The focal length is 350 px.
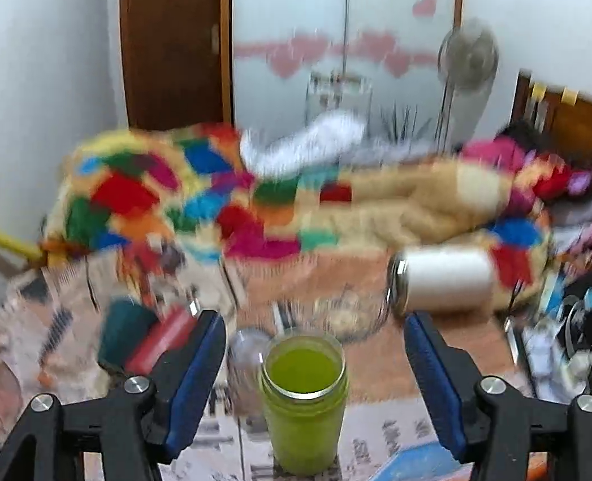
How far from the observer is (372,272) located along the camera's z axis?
2.186 ft

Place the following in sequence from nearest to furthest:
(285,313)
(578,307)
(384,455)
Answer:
(384,455)
(285,313)
(578,307)

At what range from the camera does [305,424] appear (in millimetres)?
204

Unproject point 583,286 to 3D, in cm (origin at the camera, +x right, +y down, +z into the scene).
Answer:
(75.5, 13.0, 68.1)

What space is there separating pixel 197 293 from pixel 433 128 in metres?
2.169

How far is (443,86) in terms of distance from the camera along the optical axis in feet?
6.814

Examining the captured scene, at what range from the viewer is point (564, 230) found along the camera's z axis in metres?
0.928

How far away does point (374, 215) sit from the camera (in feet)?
2.555

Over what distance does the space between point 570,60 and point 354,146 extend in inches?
45.37

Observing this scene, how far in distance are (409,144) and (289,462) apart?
2.983 feet

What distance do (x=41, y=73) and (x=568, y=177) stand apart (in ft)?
8.039

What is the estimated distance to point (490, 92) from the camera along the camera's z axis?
170.7 cm

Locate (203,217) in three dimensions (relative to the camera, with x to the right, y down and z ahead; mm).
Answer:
(-235, -56, 859)

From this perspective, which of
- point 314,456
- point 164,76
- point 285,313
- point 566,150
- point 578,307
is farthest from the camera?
point 164,76

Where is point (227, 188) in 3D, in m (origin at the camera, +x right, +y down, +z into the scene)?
(-0.186, -0.138, 0.914)

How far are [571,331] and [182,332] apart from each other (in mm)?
707

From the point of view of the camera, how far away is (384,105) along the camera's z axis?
2141 millimetres

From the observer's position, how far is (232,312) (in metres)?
0.472

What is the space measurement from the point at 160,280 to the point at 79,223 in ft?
1.074

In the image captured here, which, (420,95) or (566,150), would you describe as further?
(420,95)

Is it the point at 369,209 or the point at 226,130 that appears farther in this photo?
the point at 226,130

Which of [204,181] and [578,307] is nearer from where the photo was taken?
[578,307]

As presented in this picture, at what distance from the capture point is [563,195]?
0.942 meters
